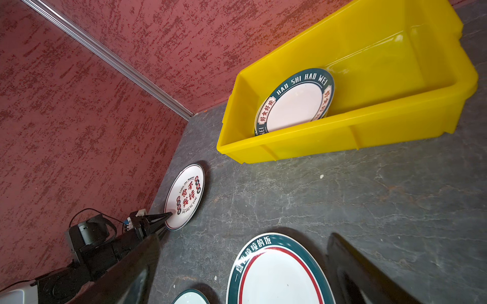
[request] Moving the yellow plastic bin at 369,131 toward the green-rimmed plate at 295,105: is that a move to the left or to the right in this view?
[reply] left
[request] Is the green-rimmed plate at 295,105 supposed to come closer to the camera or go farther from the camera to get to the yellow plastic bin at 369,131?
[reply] closer
